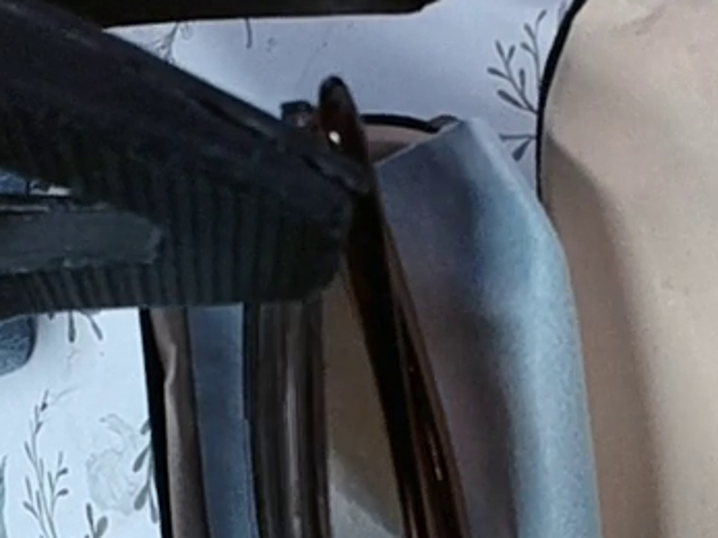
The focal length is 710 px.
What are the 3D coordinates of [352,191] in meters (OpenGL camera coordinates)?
(-0.001, 0.006, -0.057)

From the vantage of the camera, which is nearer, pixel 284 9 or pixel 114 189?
pixel 114 189

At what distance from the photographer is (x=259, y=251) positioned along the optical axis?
6.0 centimetres

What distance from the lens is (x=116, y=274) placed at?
64 millimetres

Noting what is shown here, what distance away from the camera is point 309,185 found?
0.055m

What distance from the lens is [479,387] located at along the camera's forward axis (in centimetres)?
8.6

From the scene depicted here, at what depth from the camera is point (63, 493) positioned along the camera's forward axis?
15.9 centimetres

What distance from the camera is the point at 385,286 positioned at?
3.53 inches

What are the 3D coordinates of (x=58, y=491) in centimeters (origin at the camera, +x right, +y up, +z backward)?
(-7.6, -5.4, -16.0)

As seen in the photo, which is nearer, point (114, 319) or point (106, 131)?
point (106, 131)

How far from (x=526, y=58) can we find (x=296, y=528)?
8.7 cm

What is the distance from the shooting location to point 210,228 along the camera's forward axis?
5.7 centimetres

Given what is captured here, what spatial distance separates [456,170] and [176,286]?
0.043m

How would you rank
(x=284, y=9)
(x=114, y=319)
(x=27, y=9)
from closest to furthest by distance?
(x=27, y=9), (x=284, y=9), (x=114, y=319)

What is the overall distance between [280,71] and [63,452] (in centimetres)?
10.5

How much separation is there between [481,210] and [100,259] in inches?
1.89

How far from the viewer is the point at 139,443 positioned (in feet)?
0.487

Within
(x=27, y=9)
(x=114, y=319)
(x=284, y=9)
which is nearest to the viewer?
(x=27, y=9)

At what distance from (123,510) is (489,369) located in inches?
4.06

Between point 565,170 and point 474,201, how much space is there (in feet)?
0.084

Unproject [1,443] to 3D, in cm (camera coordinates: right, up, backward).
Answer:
(-10.0, -4.6, -17.5)

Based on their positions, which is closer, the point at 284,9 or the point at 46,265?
the point at 46,265

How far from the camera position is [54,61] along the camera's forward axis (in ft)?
0.152
